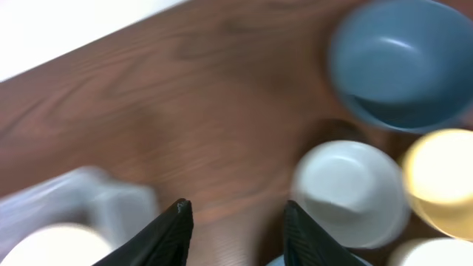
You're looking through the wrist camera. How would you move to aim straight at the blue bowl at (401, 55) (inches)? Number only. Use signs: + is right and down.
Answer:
+9.3, -1.2
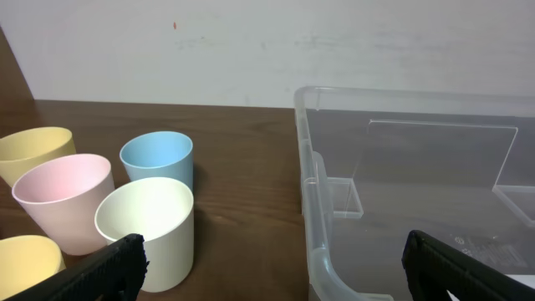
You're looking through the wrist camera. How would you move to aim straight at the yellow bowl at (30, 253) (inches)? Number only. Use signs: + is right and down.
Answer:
-7.0, +3.3
